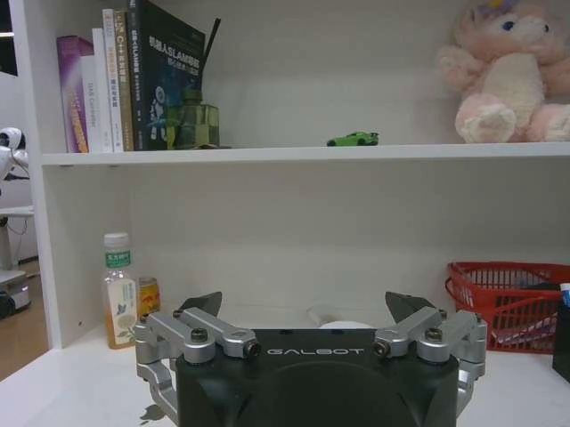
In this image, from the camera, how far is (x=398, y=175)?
73.2 cm

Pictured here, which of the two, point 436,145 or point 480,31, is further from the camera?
point 480,31

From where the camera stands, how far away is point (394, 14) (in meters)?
0.690

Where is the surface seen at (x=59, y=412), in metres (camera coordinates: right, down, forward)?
(-0.294, 0.251, 0.450)

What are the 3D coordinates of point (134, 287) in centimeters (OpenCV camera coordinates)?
(-27.0, 12.3, 62.4)

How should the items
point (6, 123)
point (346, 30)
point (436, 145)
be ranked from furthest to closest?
1. point (6, 123)
2. point (346, 30)
3. point (436, 145)

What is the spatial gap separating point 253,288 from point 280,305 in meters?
0.073

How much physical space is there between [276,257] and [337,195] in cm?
19.5

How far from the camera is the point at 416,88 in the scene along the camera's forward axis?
70.4cm

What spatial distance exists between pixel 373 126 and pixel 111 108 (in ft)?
1.637

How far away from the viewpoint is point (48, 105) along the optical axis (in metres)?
0.593

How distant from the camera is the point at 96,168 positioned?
71.3 centimetres

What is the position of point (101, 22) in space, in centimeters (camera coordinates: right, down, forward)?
(-38.0, -40.5, 71.4)

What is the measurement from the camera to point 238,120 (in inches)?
30.09

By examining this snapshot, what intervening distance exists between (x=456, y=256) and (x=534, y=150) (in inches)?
12.52

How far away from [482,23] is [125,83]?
2.063 ft

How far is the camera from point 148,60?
603 mm

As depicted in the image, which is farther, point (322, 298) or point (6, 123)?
point (6, 123)

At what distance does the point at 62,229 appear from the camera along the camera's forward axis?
2.051 ft

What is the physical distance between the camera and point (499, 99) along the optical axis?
51.9 centimetres

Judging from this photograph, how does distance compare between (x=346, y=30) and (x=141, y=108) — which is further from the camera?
(x=346, y=30)

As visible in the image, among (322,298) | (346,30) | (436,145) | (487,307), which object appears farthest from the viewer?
(322,298)

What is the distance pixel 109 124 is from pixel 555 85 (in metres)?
0.755
